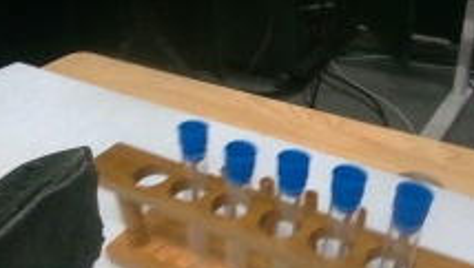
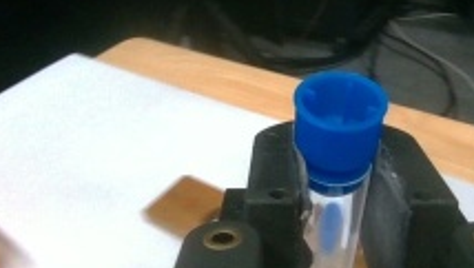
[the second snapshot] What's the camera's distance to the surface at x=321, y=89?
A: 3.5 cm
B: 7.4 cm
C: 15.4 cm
B

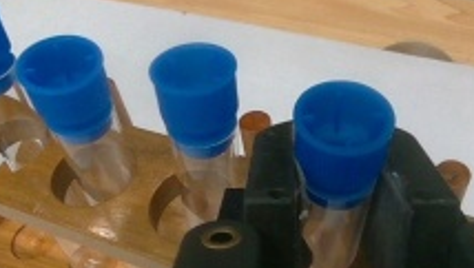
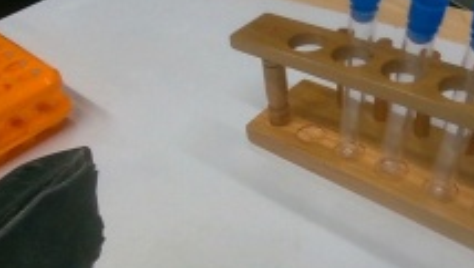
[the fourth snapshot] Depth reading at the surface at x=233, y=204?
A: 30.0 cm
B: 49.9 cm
A

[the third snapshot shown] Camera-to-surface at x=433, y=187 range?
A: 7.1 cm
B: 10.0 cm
A

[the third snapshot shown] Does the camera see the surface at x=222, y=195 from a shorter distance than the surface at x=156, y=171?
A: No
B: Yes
B

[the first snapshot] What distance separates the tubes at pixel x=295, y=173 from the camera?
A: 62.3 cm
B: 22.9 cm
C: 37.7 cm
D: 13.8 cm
B

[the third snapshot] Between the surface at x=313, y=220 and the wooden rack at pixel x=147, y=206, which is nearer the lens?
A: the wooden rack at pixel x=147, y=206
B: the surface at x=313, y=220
B

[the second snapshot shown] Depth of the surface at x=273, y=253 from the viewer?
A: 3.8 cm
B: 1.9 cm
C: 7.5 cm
C

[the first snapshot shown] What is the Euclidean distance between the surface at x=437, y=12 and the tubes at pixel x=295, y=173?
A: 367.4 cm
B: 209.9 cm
B

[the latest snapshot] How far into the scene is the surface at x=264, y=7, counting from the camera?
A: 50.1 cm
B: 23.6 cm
A

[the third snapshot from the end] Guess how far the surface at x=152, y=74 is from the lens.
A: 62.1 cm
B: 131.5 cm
A

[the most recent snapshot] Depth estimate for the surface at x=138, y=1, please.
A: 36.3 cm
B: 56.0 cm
B

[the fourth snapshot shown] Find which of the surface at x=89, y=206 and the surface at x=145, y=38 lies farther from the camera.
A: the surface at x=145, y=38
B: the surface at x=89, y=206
A

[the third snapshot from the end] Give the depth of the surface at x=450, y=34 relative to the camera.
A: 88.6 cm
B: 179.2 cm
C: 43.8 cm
B

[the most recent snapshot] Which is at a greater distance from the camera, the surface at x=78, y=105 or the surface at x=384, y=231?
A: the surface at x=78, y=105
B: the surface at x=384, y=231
A

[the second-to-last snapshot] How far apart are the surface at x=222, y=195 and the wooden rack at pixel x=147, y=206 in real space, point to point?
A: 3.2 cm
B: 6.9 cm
A

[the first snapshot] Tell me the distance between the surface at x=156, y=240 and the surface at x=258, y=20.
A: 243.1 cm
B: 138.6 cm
B

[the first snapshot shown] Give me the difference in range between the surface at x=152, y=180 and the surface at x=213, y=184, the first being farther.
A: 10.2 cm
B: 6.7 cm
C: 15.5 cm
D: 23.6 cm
C

